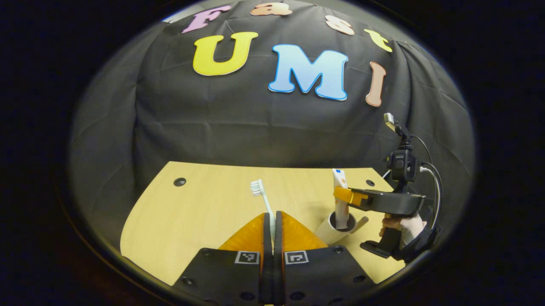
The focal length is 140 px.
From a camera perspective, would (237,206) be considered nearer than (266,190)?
Yes

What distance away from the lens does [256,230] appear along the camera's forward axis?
10.1cm

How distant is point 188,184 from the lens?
0.53m

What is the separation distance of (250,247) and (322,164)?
83.1cm

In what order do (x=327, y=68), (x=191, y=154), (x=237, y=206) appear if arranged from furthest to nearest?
(x=191, y=154)
(x=327, y=68)
(x=237, y=206)

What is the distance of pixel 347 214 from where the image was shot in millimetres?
307

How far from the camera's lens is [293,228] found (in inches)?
4.06

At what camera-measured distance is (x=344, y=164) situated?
83.8 centimetres

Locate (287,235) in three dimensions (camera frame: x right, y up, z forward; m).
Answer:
(0.012, -0.072, 0.093)

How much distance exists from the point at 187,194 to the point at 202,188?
0.08m

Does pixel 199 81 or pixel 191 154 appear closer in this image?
pixel 199 81

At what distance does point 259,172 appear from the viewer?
685 millimetres

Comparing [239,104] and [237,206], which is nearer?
[237,206]

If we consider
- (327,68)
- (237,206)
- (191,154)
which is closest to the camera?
(237,206)

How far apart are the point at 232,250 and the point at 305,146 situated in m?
0.76

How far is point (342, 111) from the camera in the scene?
67.3cm

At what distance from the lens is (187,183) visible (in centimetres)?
52.8

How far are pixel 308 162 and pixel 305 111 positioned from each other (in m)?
0.35

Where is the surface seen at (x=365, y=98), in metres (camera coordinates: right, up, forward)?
(0.573, 0.408, 0.620)

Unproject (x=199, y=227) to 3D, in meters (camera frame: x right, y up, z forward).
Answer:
(-0.245, -0.266, 0.351)

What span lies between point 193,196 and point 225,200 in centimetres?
14.4

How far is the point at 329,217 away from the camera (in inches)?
12.82

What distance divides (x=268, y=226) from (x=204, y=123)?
755 millimetres
